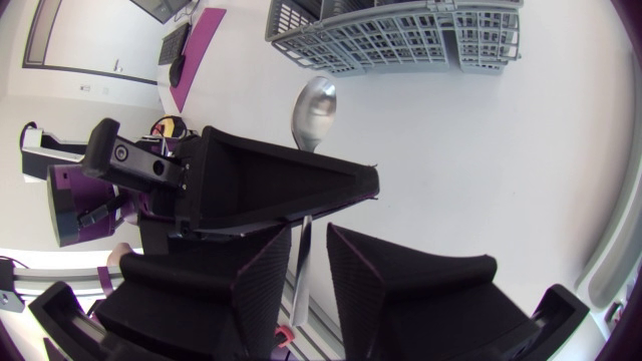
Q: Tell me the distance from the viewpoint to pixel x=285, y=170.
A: About 106 millimetres.
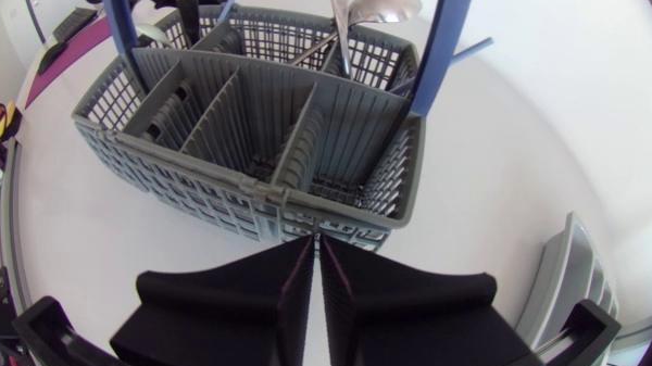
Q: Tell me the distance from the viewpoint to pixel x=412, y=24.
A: About 423 millimetres.
